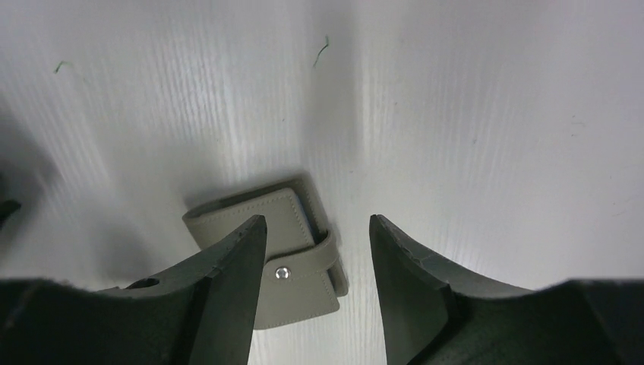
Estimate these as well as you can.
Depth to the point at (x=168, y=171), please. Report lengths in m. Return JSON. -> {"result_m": 0.198}
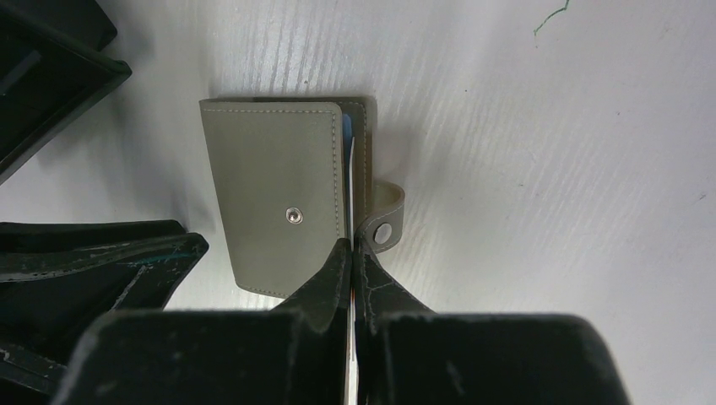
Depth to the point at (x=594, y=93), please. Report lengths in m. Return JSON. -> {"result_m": 0.152}
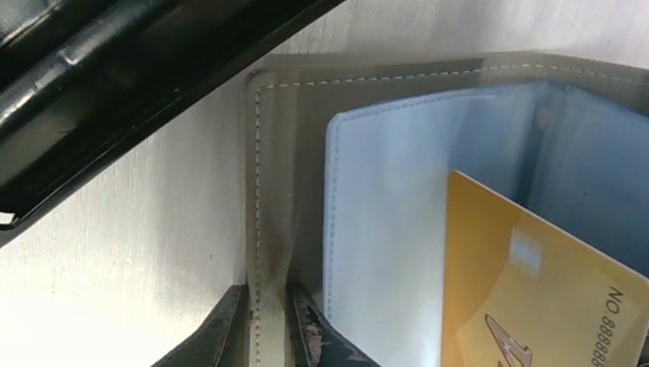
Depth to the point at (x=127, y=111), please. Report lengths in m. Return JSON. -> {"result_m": 0.090}
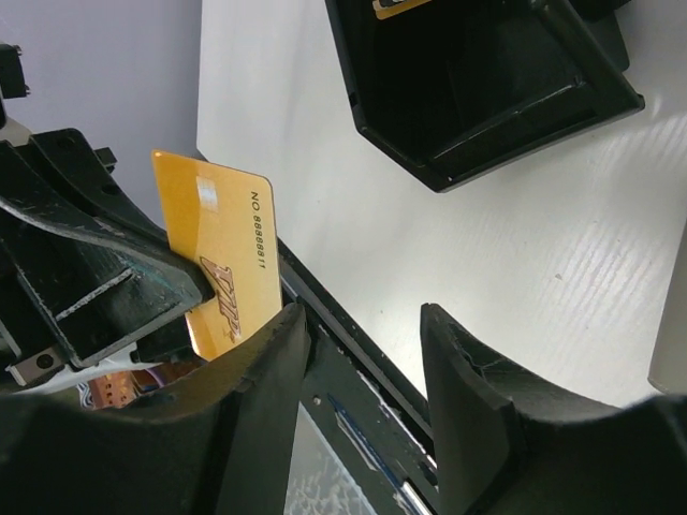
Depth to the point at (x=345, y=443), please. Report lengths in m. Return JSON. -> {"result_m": 0.468}
